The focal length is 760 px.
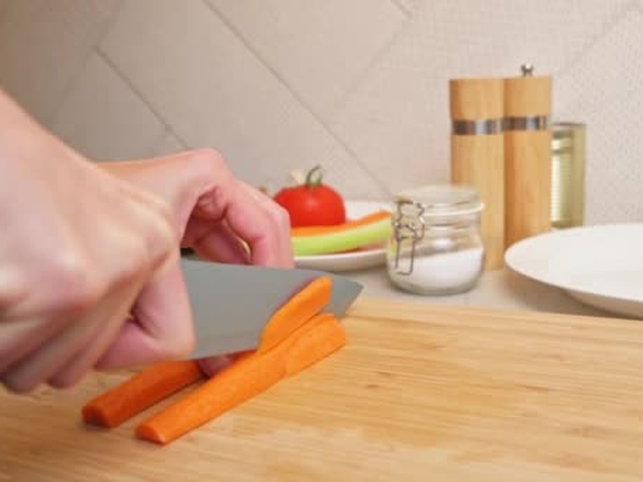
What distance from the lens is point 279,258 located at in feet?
2.51

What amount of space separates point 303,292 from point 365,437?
0.60 feet

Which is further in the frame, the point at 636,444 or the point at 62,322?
the point at 636,444

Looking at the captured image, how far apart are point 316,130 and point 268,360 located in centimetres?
72

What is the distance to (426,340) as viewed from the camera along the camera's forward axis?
750 mm

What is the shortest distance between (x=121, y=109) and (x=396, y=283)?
33.0 inches

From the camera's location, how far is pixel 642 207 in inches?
44.5

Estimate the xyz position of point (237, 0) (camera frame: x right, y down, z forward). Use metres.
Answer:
(-0.15, -0.42, 1.35)

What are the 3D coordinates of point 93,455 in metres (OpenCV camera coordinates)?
(-0.17, 0.16, 0.58)

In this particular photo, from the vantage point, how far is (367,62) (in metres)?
1.25

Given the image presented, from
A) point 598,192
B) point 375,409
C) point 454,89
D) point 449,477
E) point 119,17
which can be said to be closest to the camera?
point 449,477

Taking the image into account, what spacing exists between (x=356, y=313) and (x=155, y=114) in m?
0.84

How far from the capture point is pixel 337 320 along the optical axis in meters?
0.82

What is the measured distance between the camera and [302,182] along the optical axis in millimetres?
1253

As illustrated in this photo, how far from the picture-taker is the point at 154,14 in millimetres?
1453

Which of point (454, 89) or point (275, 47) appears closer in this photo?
point (454, 89)

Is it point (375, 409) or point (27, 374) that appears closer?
point (27, 374)

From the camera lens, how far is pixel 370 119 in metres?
1.28

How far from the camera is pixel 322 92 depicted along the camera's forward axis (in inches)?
51.4

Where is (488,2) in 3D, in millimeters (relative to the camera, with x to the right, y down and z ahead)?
(249, -356, 1137)

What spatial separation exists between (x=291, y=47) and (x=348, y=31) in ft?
0.38

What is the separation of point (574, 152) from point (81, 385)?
734 mm

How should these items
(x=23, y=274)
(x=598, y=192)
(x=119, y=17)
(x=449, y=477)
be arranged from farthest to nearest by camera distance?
(x=119, y=17) → (x=598, y=192) → (x=449, y=477) → (x=23, y=274)
